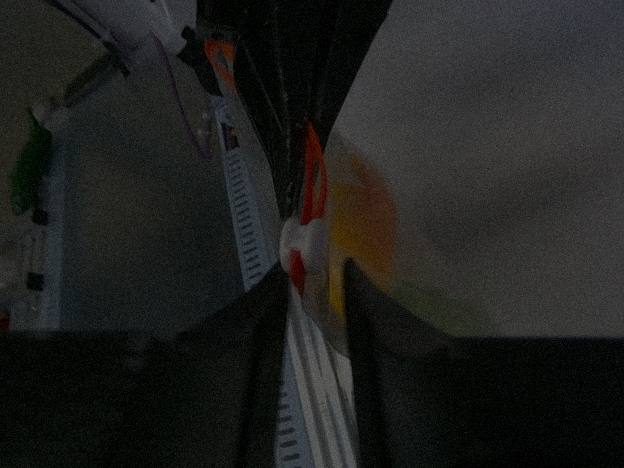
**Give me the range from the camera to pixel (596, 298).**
310 millimeters

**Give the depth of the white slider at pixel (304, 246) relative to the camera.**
145 millimeters

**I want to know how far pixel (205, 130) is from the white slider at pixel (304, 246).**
481 millimeters

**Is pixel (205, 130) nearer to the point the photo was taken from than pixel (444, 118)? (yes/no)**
no

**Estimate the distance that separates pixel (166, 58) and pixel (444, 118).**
514 millimeters

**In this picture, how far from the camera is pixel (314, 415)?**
374 millimeters

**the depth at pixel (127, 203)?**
603 millimeters

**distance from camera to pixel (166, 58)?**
672 millimeters

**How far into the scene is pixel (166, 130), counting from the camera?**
625 millimeters

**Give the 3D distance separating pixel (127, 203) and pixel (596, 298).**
615 millimeters

